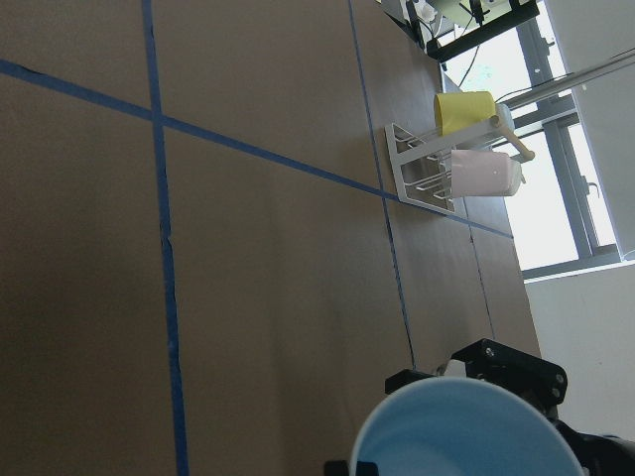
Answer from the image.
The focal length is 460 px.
Can you tell me whether pixel [4, 259] or pixel [485, 109] is closer to the camera? Answer in a sentence.
Pixel [4, 259] is nearer.
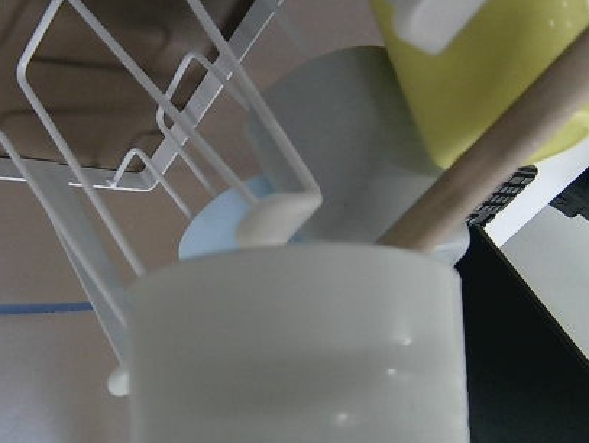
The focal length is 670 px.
Can you tell me whether pixel [417, 107] or pixel [210, 96] is closer to the camera? Answer in a sentence.
Pixel [417, 107] is nearer.
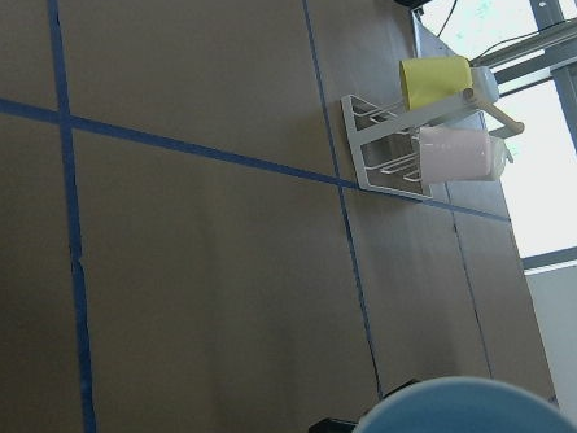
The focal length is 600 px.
Can you tell me whether pixel [206, 350] or pixel [454, 246] is closer to the camera? Answer in a sentence.
Pixel [206, 350] is nearer.
